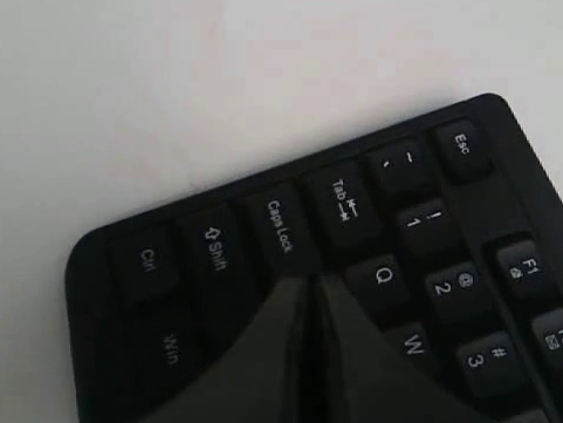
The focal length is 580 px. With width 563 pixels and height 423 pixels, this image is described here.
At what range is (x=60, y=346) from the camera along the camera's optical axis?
173mm

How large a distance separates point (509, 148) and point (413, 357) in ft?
0.220

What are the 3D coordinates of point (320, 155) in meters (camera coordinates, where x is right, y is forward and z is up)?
(0.012, 0.172, 0.017)

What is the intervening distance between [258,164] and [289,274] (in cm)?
4.8

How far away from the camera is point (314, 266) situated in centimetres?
15.7

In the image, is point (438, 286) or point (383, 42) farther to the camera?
point (383, 42)

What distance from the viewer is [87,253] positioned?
16.9 cm

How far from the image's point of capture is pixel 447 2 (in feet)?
0.681

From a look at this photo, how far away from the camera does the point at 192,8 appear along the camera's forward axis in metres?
0.211

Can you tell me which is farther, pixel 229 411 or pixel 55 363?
pixel 55 363

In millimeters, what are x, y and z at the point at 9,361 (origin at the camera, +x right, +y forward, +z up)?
(-78, 172, -43)

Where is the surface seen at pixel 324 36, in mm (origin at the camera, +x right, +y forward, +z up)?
(16, 205, 63)

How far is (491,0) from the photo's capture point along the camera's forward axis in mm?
207

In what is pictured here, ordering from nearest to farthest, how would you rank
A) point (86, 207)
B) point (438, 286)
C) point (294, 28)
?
point (438, 286), point (86, 207), point (294, 28)

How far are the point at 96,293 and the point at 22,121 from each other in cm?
7.2

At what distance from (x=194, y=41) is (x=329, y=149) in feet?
0.233

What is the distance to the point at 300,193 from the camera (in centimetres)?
16.6

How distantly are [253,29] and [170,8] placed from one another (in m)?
0.032

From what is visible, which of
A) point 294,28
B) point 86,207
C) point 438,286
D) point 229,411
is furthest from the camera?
point 294,28

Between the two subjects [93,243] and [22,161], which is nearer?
[93,243]

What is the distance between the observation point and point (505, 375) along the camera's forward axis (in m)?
0.144

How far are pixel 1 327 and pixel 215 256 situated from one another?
68 mm

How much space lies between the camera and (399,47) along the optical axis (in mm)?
203
